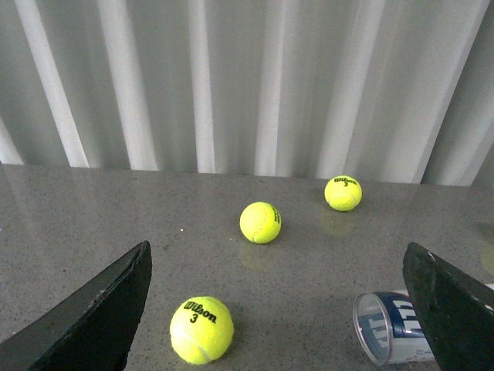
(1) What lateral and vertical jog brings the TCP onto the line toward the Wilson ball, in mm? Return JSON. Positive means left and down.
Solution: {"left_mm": 54, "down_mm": 208}
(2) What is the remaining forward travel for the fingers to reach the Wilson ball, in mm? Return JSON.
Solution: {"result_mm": 120}
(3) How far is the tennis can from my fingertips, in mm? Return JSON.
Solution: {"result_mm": 263}
